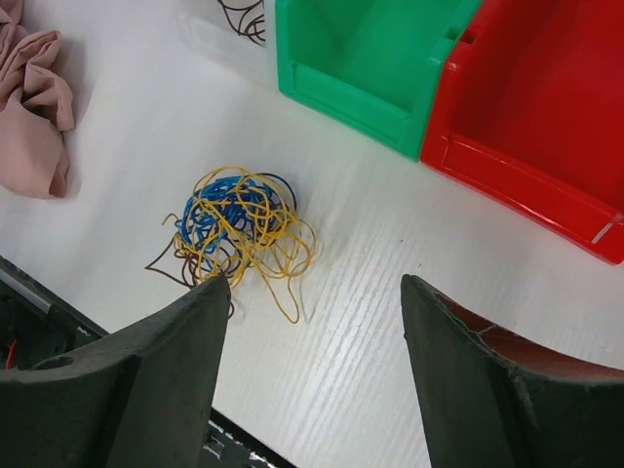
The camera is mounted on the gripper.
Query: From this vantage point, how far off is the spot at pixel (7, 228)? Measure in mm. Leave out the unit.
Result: 475
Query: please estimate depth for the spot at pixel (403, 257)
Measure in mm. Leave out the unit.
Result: 284
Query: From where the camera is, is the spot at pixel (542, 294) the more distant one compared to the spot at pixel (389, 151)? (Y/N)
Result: N
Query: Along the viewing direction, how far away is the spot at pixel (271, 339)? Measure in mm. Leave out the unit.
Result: 315
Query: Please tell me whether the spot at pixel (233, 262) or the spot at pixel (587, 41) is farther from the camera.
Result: spot at pixel (233, 262)
